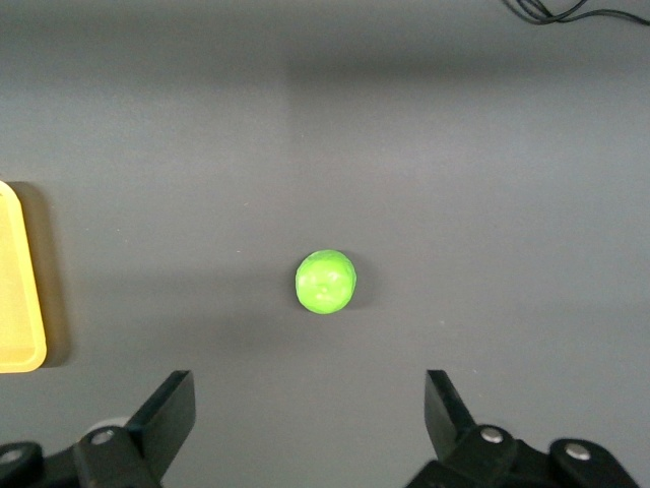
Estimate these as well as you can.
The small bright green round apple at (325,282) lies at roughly 18 inches from the camera.
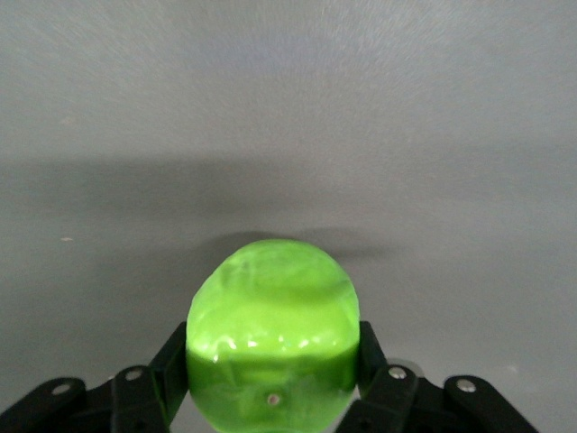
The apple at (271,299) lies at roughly 5 inches from the camera.
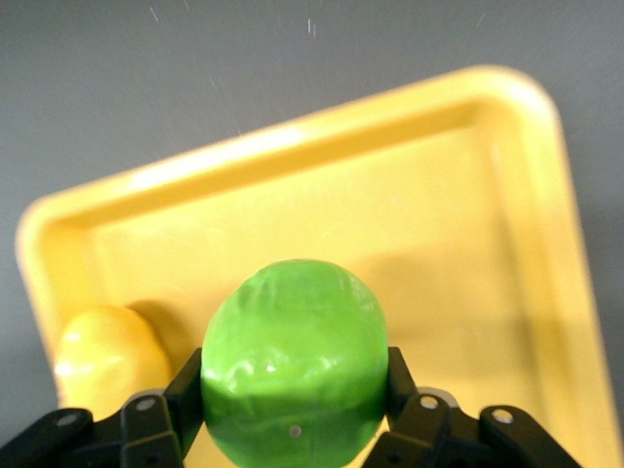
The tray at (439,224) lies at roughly 9 inches from the camera.
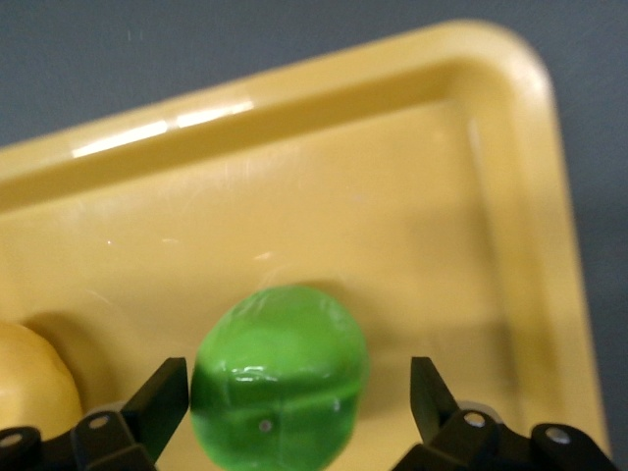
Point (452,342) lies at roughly 7 inches from the camera.
